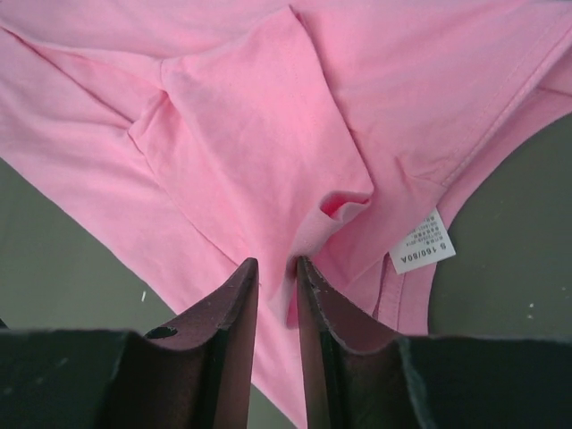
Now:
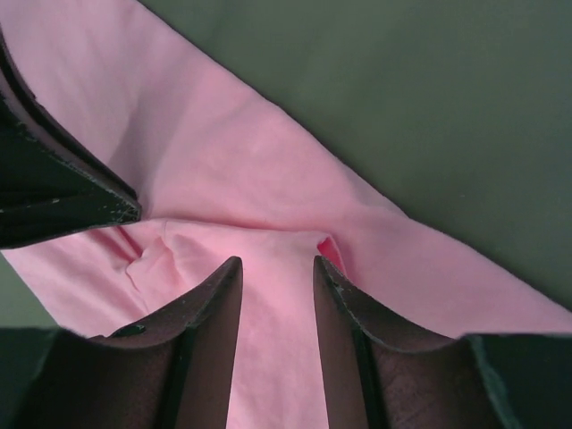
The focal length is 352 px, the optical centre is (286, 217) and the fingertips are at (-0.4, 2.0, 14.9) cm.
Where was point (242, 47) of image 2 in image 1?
out of view
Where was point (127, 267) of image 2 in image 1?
[129, 129]
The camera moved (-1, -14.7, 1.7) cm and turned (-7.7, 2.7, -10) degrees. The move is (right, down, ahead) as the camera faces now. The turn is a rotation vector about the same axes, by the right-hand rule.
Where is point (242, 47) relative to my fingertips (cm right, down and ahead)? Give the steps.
In image 1: out of view, so can't triangulate
Depth by eye ≈ 21.1 cm
Right of the camera = (x - centre x) × depth / focal length = (242 - 286) × 21.1 / 352 = -2.6 cm
Down from the camera = (y - centre y) × depth / focal length = (47 - 217) × 21.1 / 352 = -10.2 cm
Offset = (right, down, depth) - fingertips = (-2.6, -10.2, 21.1) - (-0.4, 2.0, 14.9) = (-2.2, -12.2, 6.2) cm
Would closing now pinch that exact spot? no
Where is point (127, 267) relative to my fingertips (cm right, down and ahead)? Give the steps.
In image 1: (129, 129)
Lens distortion: small
With the camera's turn undone = (129, 129) rotated by (7.7, -2.7, 10) degrees = (124, 44)
Shift in y = 44 - 267 = -223 px
Pixels from centre = 44 - 217 = -173 px
Depth = (focal length × move down - pixels from centre × move ahead) / shift = (352 × (-14.7) - (-173) × 1.7) / (-223) = (-5174.4 - (-294.1)) / (-223) = -4880.3 / (-223) = 21.9 cm
Right of the camera = (x - centre x) × depth / focal length = (127 - 286) × 21.9 / 352 = -9.9 cm
Down from the camera = (y - centre y) × depth / focal length = (267 - 217) × 21.9 / 352 = 3.1 cm
Offset = (right, down, depth) - fingertips = (-9.9, 3.1, 21.9) - (-0.4, 2.0, 14.9) = (-9.5, 1.1, 7.0) cm
Would closing now pinch that exact spot? no
